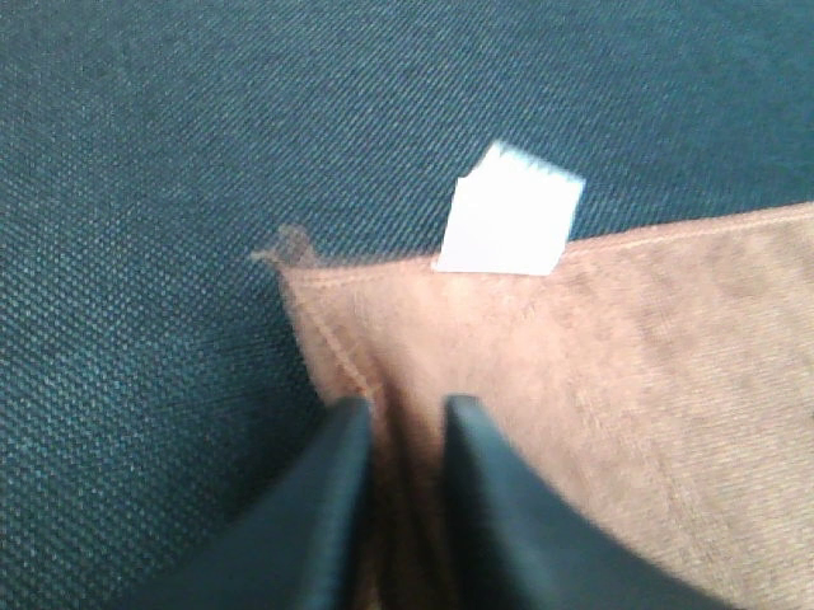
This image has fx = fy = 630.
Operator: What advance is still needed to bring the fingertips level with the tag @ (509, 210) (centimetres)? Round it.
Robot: That'd be 7 centimetres.
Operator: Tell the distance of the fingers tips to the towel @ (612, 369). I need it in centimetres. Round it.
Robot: approx 6 centimetres
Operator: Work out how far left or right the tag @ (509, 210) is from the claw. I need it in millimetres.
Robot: Roughly 31 millimetres to the right for the tag @ (509, 210).
